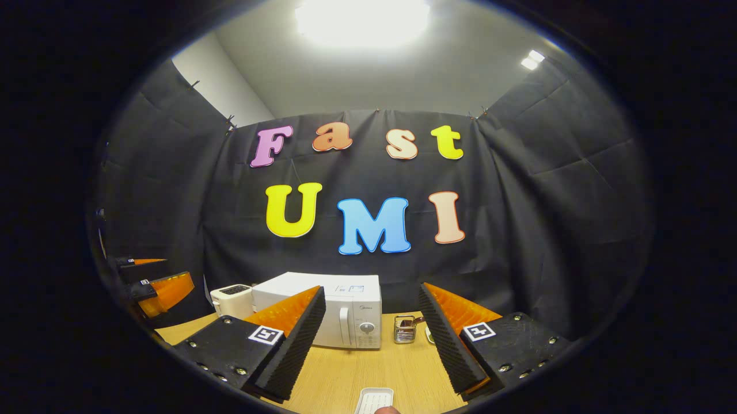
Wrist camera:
Depth to point x=312, y=209, please. Roughly is fine. Tell me briefly.
About 89 cm.

What's the depth of the metal padlock at x=405, y=329 in this frame? Roughly is fine. Tell me briefly.
Somewhere near 47 cm.

dist point x=452, y=313 to the metal padlock at x=405, y=329? Roughly is fine. Tell me briefly.
About 53 cm, straight-line.

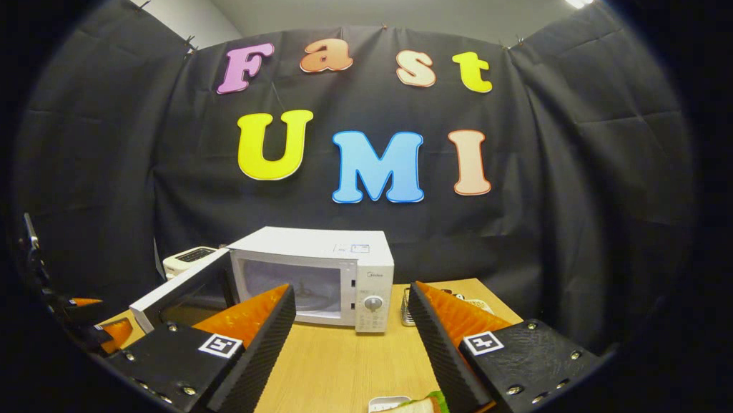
Depth to point x=523, y=119, please. Roughly is fine. Tell me briefly.
About 82 cm.

What's the depth of point x=367, y=158 in this frame? Roughly is fine. Tell me briefly.
Somewhere near 84 cm.

dist point x=321, y=187 to point x=505, y=114? Roughly is fine. Tell me briefly.
About 92 cm, straight-line.

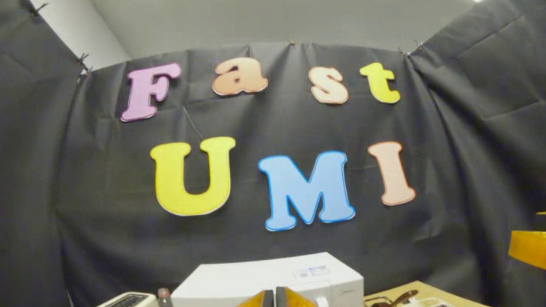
Depth to the microwave at x=271, y=281, please. Roughly is fine. Tell me briefly.
About 47 cm.

What's the depth of point x=150, y=43 in this frame? Roughly is fine. Tell me briefly.
Somewhere near 240 cm.

dist the microwave at x=271, y=281 to point x=407, y=114? Roughly is fine. Tell me briefly.
About 111 cm, straight-line.

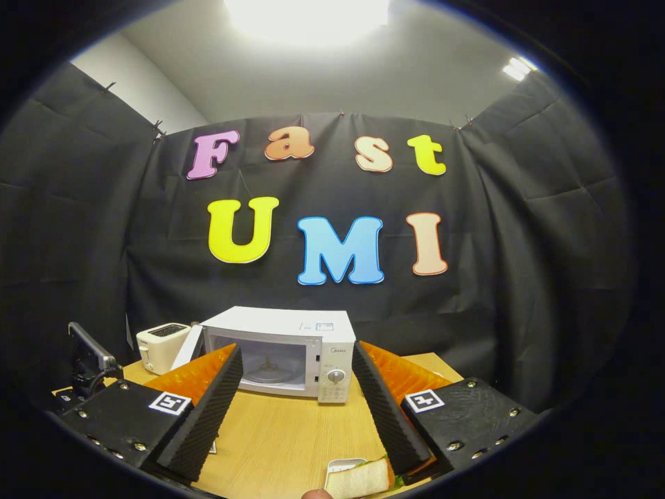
Depth to point x=242, y=100, please. Roughly is fine. Tell me briefly.
About 182 cm.

What's the depth of point x=393, y=352 in this frame? Roughly is fine. Tell me briefly.
Somewhere near 82 cm.

dist point x=242, y=100 to point x=316, y=87? Roughly is fine. Tell me briefly.
About 85 cm, straight-line.

